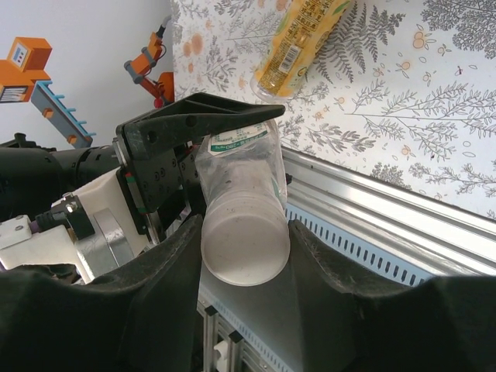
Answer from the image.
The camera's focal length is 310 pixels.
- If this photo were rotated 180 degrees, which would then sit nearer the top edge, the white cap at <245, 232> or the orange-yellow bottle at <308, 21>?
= the white cap
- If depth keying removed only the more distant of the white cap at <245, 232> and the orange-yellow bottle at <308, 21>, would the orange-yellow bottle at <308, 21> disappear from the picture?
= yes
